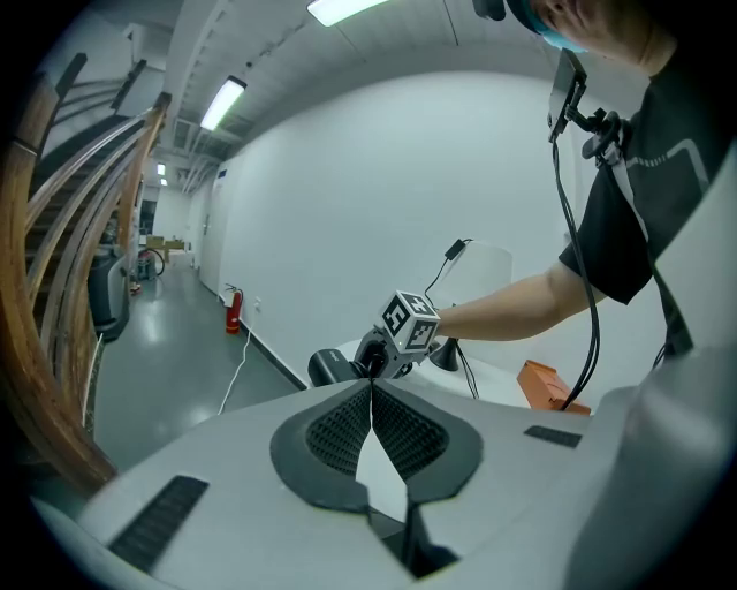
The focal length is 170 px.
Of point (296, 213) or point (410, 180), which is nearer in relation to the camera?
point (410, 180)

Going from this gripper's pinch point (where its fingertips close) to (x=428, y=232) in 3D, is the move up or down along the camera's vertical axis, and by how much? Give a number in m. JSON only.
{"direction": "up", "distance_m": 0.308}

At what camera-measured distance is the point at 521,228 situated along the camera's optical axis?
49.7cm

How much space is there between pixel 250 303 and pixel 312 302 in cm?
86.1

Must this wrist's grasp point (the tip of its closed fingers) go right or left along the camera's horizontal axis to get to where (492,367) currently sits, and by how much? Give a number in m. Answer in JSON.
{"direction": "right", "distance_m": 0.418}

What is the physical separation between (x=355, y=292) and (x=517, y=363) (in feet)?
2.496

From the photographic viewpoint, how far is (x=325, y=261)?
0.964m

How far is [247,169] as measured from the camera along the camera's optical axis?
5.190 feet

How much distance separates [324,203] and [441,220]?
0.702 meters

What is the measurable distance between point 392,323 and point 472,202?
1.992ft

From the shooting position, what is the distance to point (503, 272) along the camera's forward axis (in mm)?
383

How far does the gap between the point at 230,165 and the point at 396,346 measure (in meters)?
3.493

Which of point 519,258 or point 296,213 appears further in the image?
point 296,213

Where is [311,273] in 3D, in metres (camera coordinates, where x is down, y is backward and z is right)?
(-0.123, -1.018, -0.366)

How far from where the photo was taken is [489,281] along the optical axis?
15.43 inches

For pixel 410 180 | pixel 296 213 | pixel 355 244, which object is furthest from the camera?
pixel 296 213

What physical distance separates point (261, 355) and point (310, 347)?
26.12 inches

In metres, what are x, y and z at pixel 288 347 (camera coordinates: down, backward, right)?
(0.388, -1.155, -0.601)

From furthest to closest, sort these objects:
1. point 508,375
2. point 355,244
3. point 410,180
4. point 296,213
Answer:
point 296,213 > point 355,244 > point 410,180 > point 508,375

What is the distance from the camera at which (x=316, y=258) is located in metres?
1.000

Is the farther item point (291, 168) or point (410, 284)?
point (291, 168)

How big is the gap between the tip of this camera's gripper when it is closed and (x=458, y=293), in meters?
0.394

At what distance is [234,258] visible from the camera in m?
1.606

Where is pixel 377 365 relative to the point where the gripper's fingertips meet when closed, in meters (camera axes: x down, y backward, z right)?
(0.102, -0.247, 0.004)

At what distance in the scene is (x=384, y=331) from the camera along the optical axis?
0.341m

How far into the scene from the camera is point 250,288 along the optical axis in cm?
141.0

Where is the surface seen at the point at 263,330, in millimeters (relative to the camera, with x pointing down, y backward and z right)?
(309, -1320, -923)
